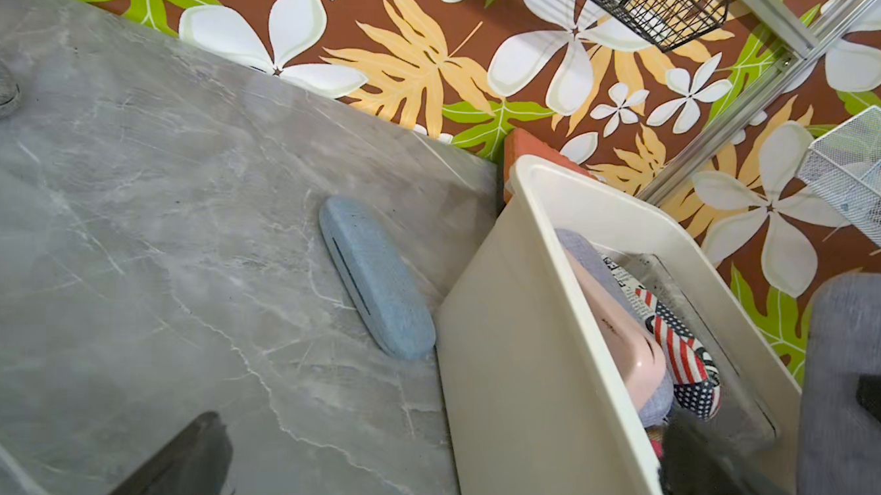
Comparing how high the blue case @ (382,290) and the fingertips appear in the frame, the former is higher.
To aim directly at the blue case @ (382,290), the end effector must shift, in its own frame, down.
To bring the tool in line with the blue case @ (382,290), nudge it left.
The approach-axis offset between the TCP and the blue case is 0.23 m.
